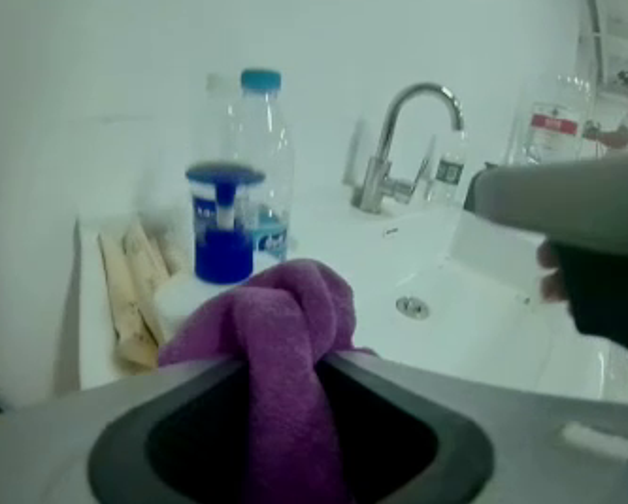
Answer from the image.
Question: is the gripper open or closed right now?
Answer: closed around something

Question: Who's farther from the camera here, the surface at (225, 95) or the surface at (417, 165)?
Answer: surface at (417, 165)

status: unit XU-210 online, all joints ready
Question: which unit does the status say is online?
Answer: XU-210

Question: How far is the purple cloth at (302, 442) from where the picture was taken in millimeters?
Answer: 94

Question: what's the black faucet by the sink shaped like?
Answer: it's silver, not black, and has a curved neck

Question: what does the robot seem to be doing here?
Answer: it seems to be moving a cloth around by a sink, maybe to wipe up or put it away.

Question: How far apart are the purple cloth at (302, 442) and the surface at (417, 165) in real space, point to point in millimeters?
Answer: 755

